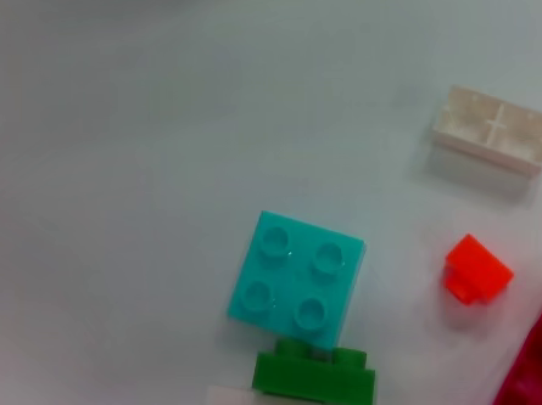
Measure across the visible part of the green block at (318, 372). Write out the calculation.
True size ≈ 3.0 cm
Endpoints: (256, 363), (374, 381)
Size in the image = √((374 − 256)² + (381 − 363)²) = 119 px
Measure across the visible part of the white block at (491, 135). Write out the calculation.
True size ≈ 1.7 cm
Endpoints: (484, 159), (503, 101)
Size in the image = √((503 − 484)² + (159 − 101)²) = 61 px
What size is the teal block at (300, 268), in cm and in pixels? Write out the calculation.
True size ≈ 3.0 cm
Endpoints: (279, 333), (315, 227)
Size in the image = √((315 − 279)² + (333 − 227)²) = 112 px
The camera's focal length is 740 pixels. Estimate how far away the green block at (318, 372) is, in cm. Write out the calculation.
Depth = focal length × true size / size in the image = 740 × 3.0 / 119 = 18.7 cm
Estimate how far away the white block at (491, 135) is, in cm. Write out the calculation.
Depth = focal length × true size / size in the image = 740 × 1.7 / 61 = 20.6 cm
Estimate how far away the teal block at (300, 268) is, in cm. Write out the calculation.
Depth = focal length × true size / size in the image = 740 × 3.0 / 112 = 19.8 cm
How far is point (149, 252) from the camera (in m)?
0.22
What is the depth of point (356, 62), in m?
0.23
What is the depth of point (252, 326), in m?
0.21
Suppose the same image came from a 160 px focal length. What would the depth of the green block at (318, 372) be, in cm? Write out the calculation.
Depth = focal length × true size / size in the image = 160 × 3.0 / 119 = 4.0 cm
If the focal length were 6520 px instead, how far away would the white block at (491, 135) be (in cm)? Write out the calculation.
Depth = focal length × true size / size in the image = 6520 × 1.7 / 61 = 181.7 cm
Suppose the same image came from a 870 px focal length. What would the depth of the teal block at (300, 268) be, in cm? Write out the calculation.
Depth = focal length × true size / size in the image = 870 × 3.0 / 112 = 23.3 cm
